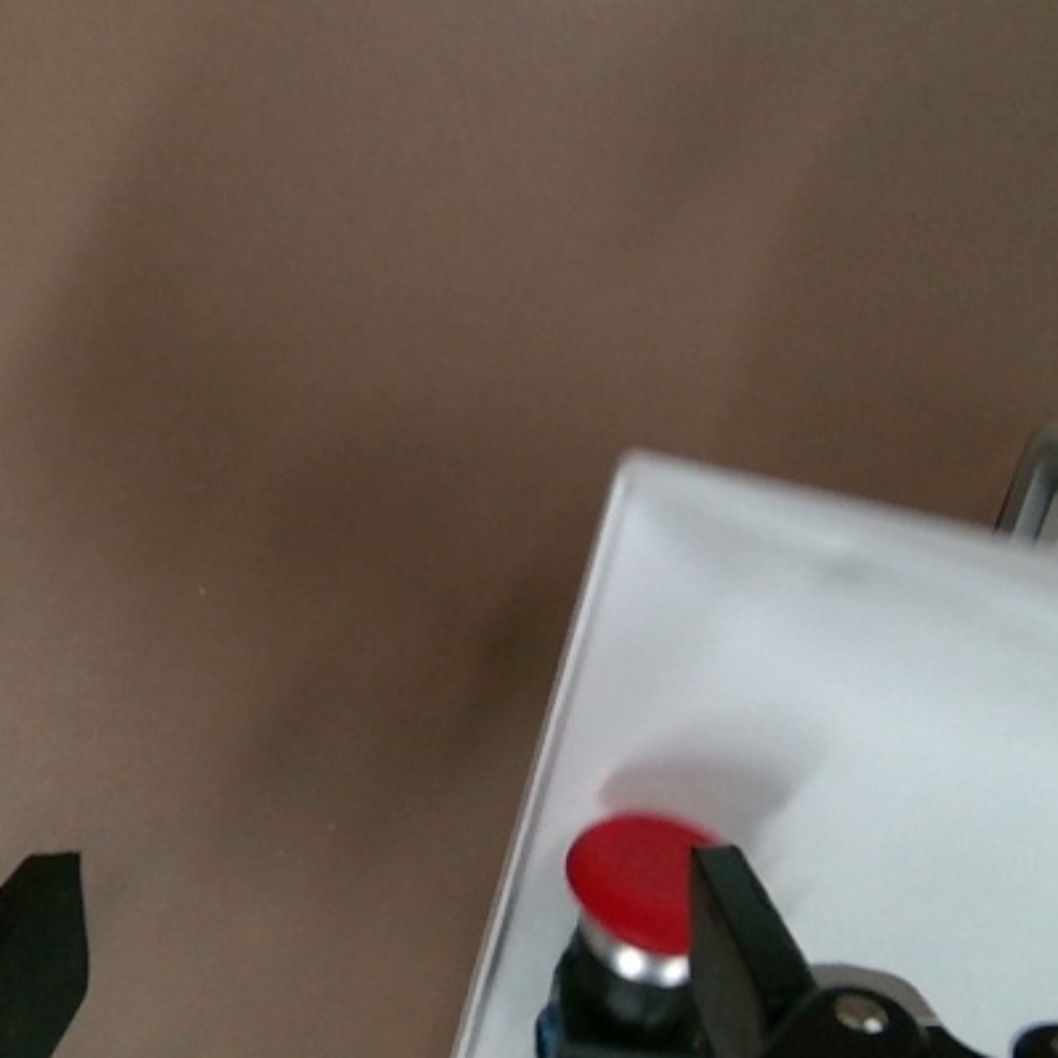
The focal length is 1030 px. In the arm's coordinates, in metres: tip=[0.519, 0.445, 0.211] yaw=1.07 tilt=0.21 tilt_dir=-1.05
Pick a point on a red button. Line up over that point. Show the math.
Red button: pixel (628, 862)
Going straight down, the gripper lands at: (484, 486)
Error right in the picture ≈ 0.041 m
Error up in the picture ≈ -0.023 m
Picture right, in the arm's axes = (cos(yaw), sin(yaw)) = (cos(1.07), sin(1.07)) = (0.480, 0.877)
Picture up, in the arm's axes = (-sin(yaw), cos(yaw)) = (-0.877, 0.480)
Move = error right × picture right + error up × picture up = 0.041 × (0.480, 0.877) + (-0.023) × (-0.877, 0.480) = (0.040, 0.025) m
New position = tip + move = (0.519, 0.445) + (0.040, 0.025) = (0.559, 0.470) m
Length of the move = √(0.040² + 0.025²) = 0.047 m
Lined up before moving (within 0.02 m)? 0.047 ≥ 0.02, so no
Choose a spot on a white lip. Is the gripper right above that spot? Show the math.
White lip: pixel (636, 966)
Going straight down, the gripper lands at: (484, 486)
Error right in the picture ≈ 0.042 m
Error up in the picture ≈ -0.033 m
Picture right, in the arm's axes = (cos(yaw), sin(yaw)) = (cos(1.07), sin(1.07)) = (0.480, 0.877)
Picture up, in the arm's axes = (-sin(yaw), cos(yaw)) = (-0.877, 0.480)
Move = error right × picture right + error up × picture up = 0.042 × (0.480, 0.877) + (-0.033) × (-0.877, 0.480) = (0.049, 0.021) m
New position = tip + move = (0.519, 0.445) + (0.049, 0.021) = (0.568, 0.466) m
Length of the move = √(0.049² + 0.021²) = 0.053 m
Lined up (within 0.02 m)? 0.053 ≥ 0.02, so no
